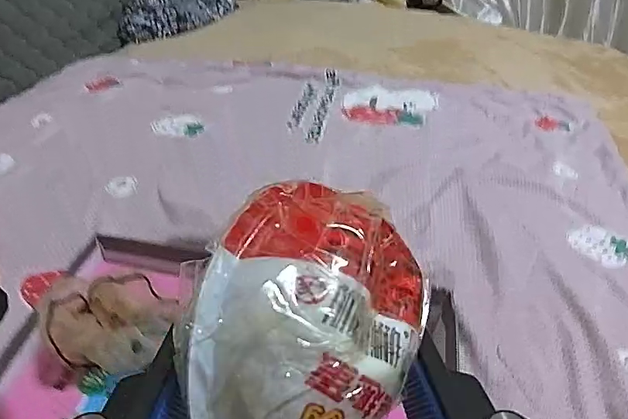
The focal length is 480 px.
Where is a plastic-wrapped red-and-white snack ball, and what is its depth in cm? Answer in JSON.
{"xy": [306, 320], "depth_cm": 8.7}
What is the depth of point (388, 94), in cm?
71.7
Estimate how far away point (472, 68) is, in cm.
90.1
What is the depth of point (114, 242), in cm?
39.4
